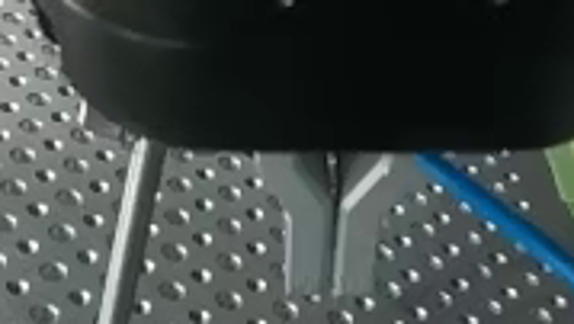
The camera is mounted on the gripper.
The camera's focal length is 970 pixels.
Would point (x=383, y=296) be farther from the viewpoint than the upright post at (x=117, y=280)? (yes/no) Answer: yes
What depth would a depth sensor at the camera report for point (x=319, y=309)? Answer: roughly 33.9 centimeters
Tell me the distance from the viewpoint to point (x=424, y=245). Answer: roughly 38.5 centimeters
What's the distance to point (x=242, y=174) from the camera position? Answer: roughly 39.1 centimeters
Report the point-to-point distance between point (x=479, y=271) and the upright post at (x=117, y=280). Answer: roughly 18.5 centimeters
